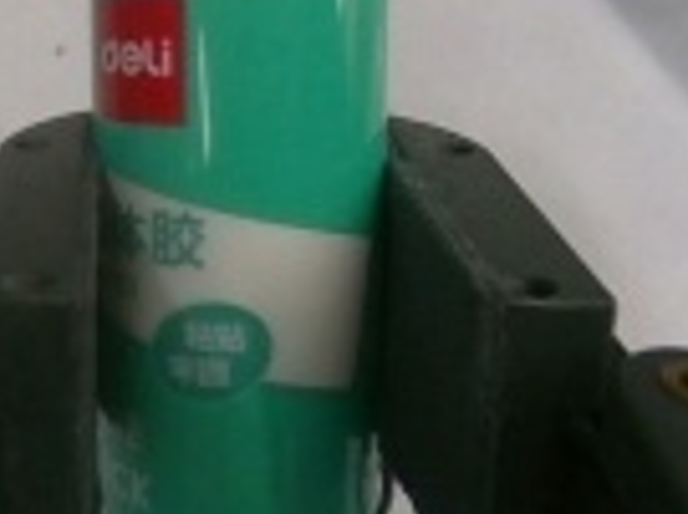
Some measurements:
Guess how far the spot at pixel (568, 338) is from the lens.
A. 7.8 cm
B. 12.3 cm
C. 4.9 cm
A
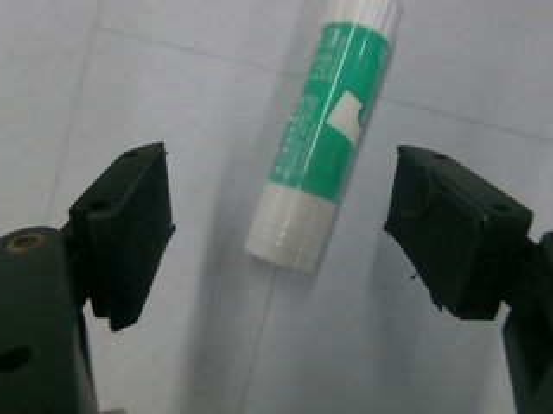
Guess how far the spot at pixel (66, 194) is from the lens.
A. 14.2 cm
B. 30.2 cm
A
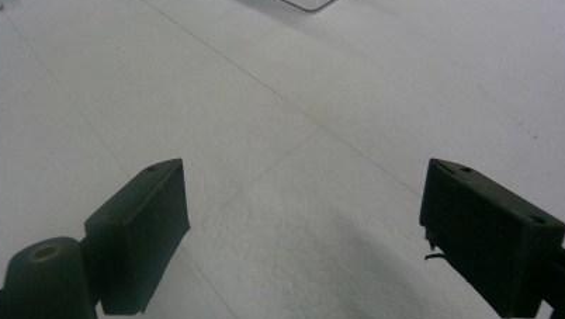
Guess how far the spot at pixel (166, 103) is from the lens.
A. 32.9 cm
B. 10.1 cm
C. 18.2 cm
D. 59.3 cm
C
